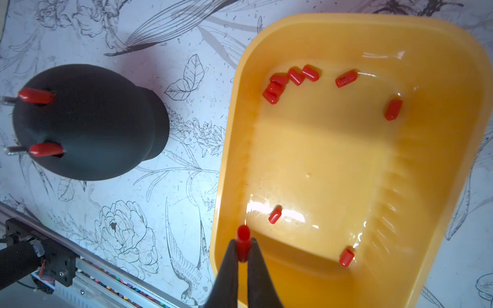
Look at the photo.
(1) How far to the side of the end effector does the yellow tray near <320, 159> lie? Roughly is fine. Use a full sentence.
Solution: Centering the tool tip on the yellow tray near <320, 159> calls for a sideways translation of 9 cm to the right.
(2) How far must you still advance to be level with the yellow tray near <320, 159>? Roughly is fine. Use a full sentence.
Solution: The approach-axis offset between the TCP and the yellow tray near <320, 159> is 11 cm.
